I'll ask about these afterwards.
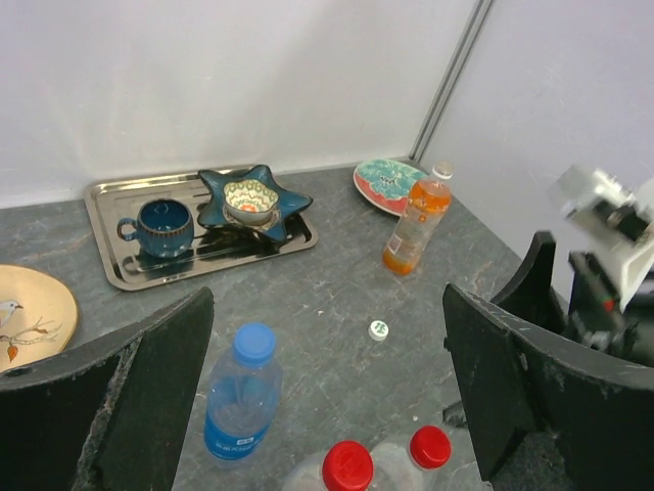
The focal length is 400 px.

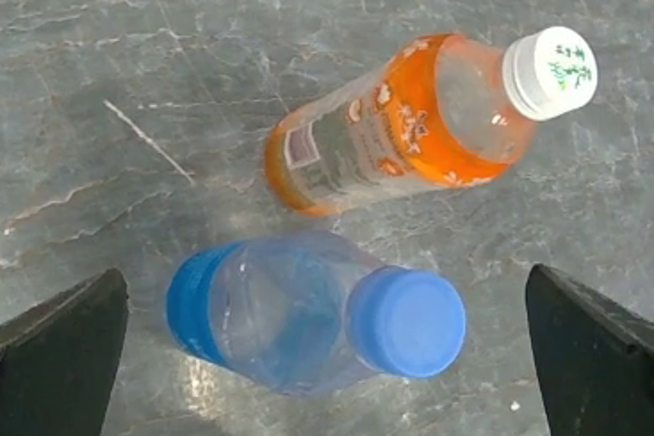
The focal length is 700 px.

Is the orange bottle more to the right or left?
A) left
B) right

B)

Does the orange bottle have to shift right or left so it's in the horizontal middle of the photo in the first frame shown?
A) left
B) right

A)

